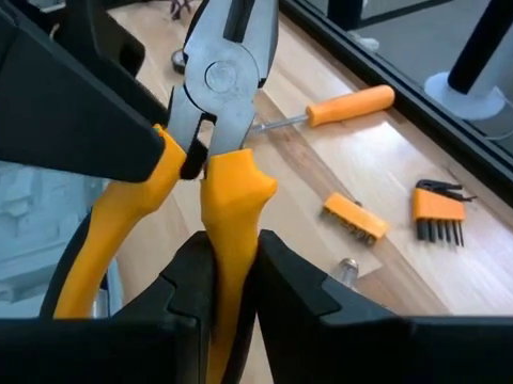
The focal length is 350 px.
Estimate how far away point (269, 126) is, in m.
0.340
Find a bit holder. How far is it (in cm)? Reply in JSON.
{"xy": [355, 217], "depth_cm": 27.0}
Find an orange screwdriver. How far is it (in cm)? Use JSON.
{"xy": [338, 107], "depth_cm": 33.7}
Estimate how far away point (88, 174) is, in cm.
7.4
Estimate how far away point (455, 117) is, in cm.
31.3
